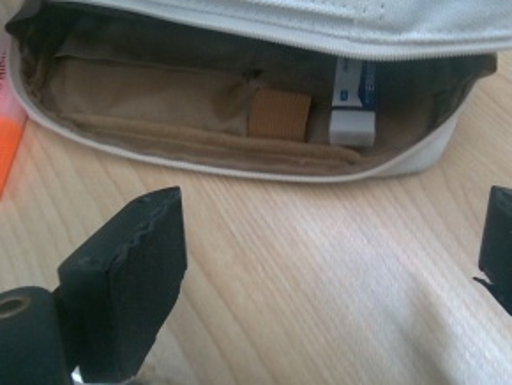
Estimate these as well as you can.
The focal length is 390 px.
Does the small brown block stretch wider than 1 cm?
Yep
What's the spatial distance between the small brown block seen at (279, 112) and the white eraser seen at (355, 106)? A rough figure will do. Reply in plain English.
approx 3 cm
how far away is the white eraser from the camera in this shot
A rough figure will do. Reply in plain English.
The camera is 16 cm from the white eraser.
